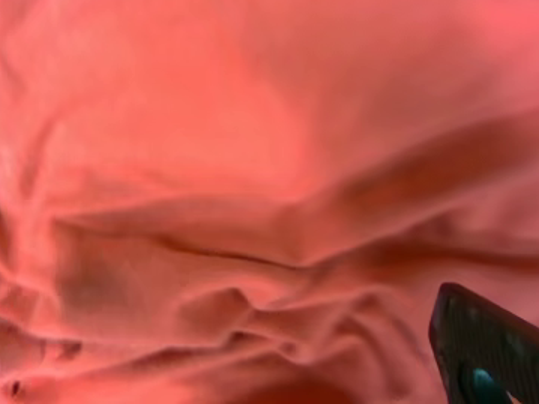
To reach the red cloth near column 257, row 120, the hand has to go right.
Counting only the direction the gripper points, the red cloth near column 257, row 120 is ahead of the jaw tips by 3.0 inches.
